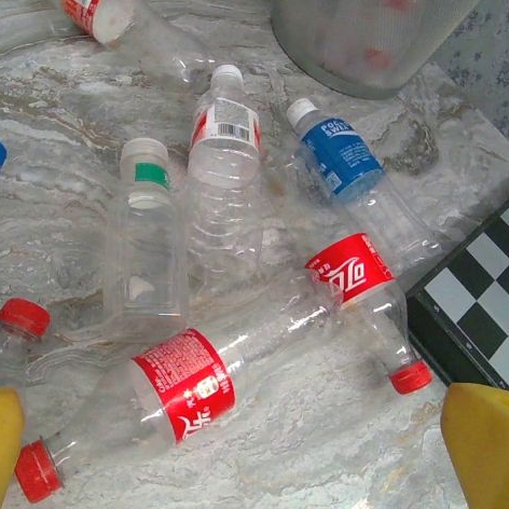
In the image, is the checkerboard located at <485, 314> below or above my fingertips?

above

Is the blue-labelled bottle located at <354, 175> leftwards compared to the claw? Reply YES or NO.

NO

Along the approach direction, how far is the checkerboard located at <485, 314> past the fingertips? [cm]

25 centimeters

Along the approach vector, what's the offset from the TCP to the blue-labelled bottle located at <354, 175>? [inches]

12 inches

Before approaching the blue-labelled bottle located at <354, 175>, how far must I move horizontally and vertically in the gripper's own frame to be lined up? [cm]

right 12 centimeters, down 3 centimeters

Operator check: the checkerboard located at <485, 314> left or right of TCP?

right

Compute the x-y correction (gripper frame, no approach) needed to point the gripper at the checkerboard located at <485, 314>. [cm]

right 23 centimeters, down 14 centimeters

